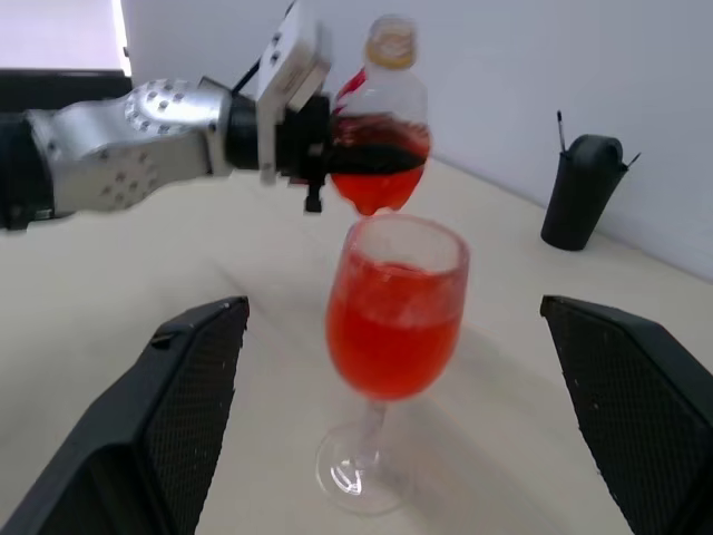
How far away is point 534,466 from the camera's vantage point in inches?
12.05

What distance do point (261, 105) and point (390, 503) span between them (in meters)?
0.256

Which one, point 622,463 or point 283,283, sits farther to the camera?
point 283,283

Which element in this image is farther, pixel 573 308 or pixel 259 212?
pixel 259 212

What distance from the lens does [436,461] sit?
0.303m

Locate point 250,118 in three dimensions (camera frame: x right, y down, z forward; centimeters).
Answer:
(-7.0, -10.2, 29.9)

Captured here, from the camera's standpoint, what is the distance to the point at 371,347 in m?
0.198

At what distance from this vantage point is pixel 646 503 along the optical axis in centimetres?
6.9

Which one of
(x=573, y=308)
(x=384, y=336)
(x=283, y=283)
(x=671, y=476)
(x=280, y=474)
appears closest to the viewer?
(x=671, y=476)

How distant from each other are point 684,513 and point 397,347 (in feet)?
0.441

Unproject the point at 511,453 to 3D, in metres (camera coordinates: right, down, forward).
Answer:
(0.113, 0.132, 0.314)

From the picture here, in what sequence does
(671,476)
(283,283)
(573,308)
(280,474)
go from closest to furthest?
(671,476) → (573,308) → (280,474) → (283,283)

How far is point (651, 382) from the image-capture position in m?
0.068

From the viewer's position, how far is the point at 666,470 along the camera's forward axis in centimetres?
6.5

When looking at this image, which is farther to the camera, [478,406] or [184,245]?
[184,245]

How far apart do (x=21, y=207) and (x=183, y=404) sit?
274mm

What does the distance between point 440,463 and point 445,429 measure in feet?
0.097

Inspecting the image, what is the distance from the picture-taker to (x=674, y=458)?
0.207 feet

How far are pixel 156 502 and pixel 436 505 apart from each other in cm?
25.7

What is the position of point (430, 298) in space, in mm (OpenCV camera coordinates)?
(33, 13, 188)

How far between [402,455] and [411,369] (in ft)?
0.436

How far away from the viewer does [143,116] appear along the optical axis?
0.283 meters

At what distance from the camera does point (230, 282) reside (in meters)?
0.451
